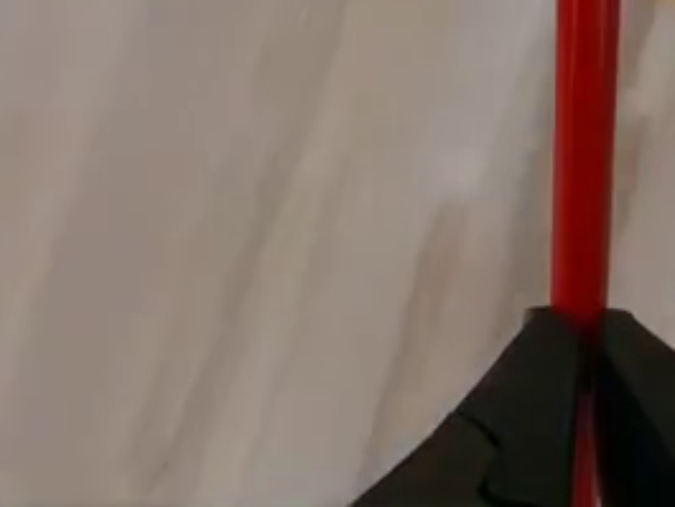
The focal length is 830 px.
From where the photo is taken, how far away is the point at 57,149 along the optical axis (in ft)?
1.006

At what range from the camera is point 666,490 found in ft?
0.221

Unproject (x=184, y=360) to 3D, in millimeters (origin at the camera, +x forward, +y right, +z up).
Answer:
(307, -51, -37)

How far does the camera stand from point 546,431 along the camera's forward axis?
7.0 centimetres

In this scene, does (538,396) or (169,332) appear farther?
(169,332)

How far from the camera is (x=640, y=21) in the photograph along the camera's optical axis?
29.4 cm

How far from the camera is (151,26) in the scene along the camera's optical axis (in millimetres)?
303

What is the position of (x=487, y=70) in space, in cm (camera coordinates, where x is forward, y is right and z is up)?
(29.8, 5.5, 6.8)

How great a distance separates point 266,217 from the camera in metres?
0.304

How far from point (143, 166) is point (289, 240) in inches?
2.18

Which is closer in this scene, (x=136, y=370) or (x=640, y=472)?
(x=640, y=472)

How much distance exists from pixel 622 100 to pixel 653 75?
1.6 centimetres

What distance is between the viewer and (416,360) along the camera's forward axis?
0.304m

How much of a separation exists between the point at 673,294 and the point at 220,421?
172mm

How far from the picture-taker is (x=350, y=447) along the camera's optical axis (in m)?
0.306

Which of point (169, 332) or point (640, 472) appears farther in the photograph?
point (169, 332)

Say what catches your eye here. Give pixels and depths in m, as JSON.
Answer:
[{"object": "red pencil", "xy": [587, 24], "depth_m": 0.088}]

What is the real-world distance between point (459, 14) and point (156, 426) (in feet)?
0.595
